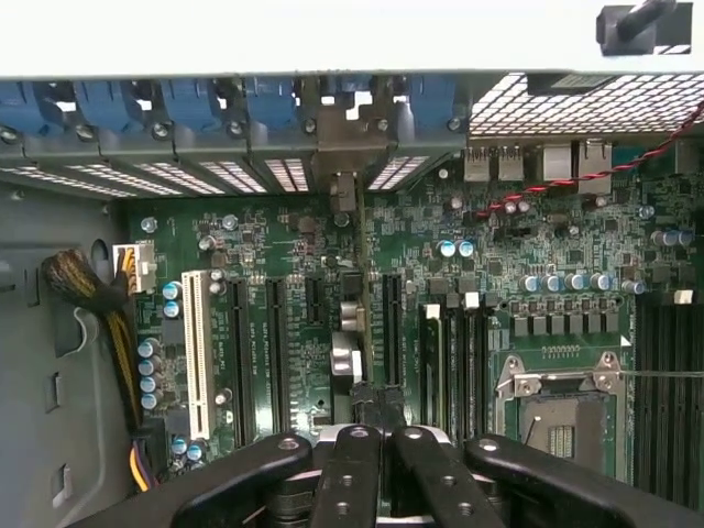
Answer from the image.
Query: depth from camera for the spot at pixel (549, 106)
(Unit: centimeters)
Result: 15.5 cm.
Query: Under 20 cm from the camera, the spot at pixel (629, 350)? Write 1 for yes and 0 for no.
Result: 0
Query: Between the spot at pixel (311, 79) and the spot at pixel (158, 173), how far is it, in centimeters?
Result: 7.0 cm.
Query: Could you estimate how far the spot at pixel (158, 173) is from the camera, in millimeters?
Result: 152 mm.
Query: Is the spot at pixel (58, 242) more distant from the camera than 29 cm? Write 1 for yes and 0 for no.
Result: 0
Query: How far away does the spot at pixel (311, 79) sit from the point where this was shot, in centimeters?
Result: 11.7 cm.
